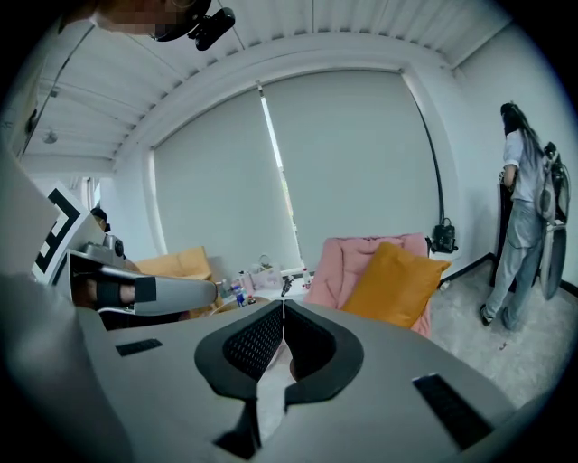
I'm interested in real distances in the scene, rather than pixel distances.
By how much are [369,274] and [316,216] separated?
2.319 feet

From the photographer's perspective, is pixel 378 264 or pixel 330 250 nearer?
pixel 378 264

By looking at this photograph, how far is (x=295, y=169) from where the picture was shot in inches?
45.05

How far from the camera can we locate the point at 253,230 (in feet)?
4.40

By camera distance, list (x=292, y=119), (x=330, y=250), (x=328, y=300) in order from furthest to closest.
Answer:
(x=292, y=119) > (x=330, y=250) > (x=328, y=300)

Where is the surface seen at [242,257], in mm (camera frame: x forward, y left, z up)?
(1415, 490, -273)

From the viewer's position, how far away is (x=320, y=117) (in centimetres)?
101.6

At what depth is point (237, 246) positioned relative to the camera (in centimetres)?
139.8

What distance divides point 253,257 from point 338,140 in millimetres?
1400

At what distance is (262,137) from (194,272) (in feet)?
5.03

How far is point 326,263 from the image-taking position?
33.61 inches

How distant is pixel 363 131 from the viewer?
0.99 m

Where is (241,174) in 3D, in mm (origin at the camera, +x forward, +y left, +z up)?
(1240, 454, 557)

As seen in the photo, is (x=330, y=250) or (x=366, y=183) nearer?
(x=330, y=250)

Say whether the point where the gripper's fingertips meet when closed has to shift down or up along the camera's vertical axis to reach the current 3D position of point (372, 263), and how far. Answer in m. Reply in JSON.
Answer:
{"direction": "down", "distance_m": 0.111}

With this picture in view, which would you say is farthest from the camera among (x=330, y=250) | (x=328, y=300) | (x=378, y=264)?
(x=330, y=250)

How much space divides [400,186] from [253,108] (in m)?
1.64

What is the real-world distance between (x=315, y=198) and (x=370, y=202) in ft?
1.69

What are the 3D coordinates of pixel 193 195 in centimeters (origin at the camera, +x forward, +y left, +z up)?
(134.9, 107.4, 41.2)

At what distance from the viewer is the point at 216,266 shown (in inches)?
58.33

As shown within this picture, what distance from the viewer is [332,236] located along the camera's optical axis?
1.22 metres

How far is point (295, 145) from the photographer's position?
43.33 inches

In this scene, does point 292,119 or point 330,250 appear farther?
point 292,119

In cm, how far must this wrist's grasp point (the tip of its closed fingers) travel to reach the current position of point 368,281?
66.8

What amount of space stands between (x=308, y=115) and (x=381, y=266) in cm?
134.5

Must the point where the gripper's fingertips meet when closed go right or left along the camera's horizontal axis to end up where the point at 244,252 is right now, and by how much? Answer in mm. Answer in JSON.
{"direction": "left", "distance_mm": 457}

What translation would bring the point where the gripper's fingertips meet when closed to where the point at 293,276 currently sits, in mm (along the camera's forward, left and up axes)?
(1289, -61, -414)
